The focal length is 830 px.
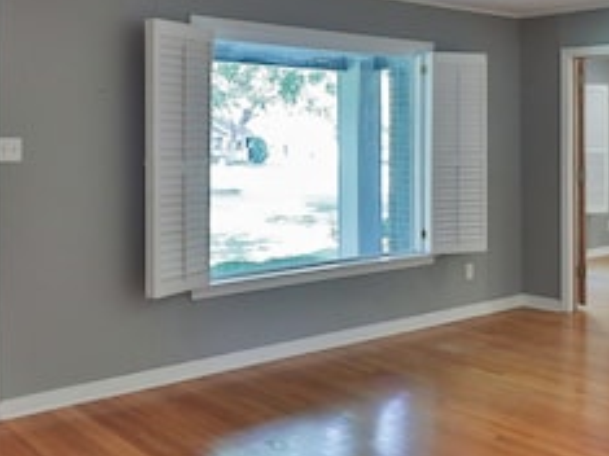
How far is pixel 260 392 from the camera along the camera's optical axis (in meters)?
4.76

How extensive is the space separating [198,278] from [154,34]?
1359 millimetres

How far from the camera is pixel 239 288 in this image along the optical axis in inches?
201

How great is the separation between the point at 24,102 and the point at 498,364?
123 inches

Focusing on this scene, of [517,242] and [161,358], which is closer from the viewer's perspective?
[161,358]

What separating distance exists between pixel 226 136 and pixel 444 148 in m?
1.69

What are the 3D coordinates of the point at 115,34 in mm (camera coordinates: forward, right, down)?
(4528, -1014, -1057)

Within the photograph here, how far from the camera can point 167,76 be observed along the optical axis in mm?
4494

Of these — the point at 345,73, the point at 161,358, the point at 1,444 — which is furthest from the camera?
the point at 345,73

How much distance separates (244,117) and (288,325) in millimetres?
1341

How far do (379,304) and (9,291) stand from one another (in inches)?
98.7

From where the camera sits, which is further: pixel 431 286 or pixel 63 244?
pixel 431 286

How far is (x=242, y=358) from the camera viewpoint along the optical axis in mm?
5217

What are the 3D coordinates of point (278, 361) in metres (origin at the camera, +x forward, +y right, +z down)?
(5.33, -0.14, 0.80)

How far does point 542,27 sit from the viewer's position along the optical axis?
21.2 feet

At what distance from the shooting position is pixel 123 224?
466cm

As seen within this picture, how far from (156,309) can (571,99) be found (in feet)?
11.8

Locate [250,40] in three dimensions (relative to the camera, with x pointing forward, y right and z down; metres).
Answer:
(4.99, -0.32, -1.15)

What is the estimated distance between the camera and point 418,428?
13.5 feet

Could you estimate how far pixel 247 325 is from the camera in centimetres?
523

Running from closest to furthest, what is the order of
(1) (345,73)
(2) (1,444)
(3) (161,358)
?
1. (2) (1,444)
2. (3) (161,358)
3. (1) (345,73)

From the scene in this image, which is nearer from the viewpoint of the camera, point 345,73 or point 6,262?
point 6,262

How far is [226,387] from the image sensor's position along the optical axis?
486 cm
